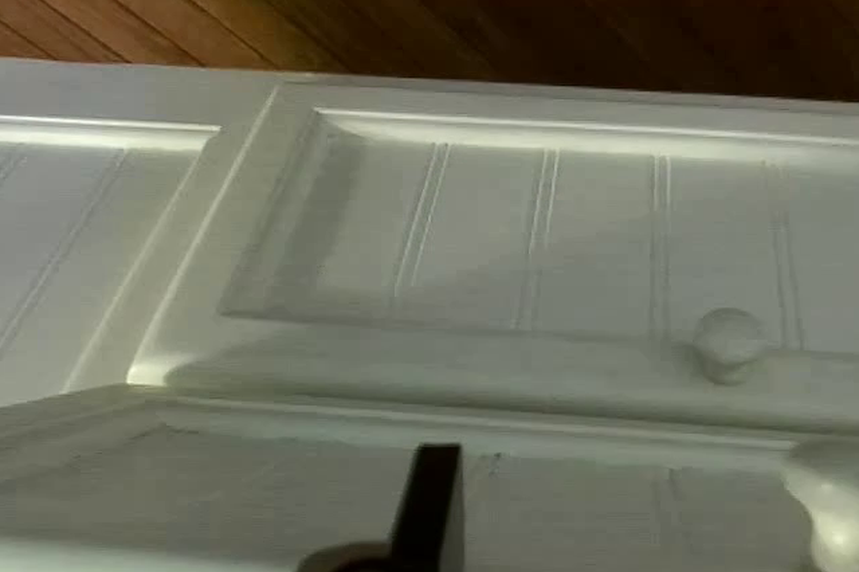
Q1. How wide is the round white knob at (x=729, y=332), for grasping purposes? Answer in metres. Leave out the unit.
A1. 0.025

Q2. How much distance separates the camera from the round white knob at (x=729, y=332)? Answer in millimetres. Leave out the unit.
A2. 354

